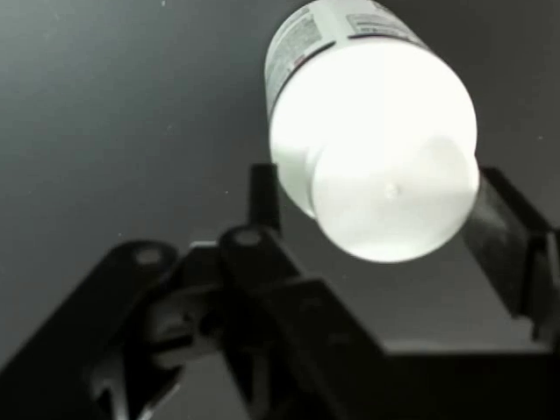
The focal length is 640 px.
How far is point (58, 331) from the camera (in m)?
0.096
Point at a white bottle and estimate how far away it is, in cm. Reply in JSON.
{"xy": [369, 104], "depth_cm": 14.8}
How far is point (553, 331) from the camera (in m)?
0.107
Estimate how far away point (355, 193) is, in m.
0.148
